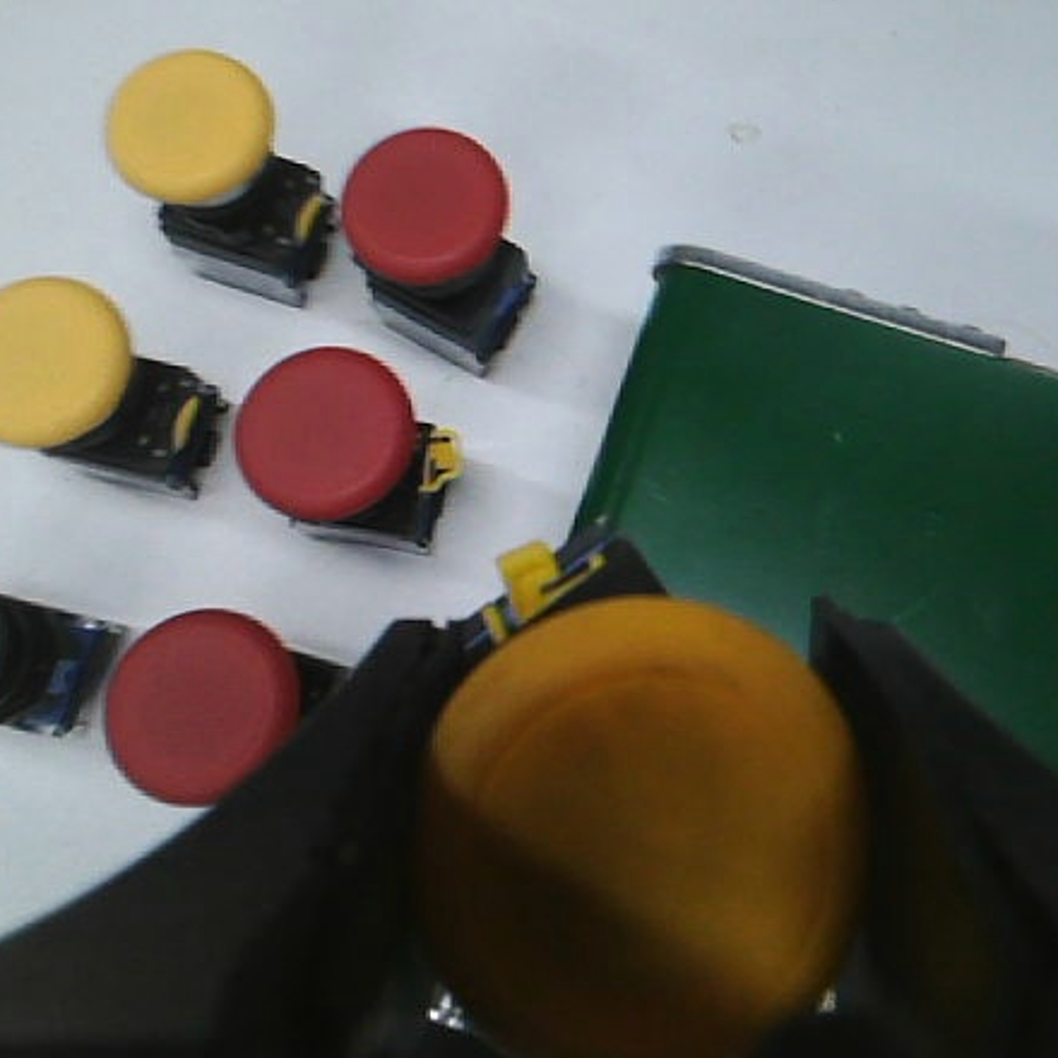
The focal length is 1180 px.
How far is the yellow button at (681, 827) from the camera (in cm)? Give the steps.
True size ~ 3.7 cm
Endpoints: (421, 827), (862, 827)
Apparent size = 862 - 421 = 441 px
Depth = focal length * true size / apparent size = 1180 * 3.7 / 441 = 9.9 cm
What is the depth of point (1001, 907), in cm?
7.6
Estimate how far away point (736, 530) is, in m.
0.253
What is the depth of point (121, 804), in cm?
30.0
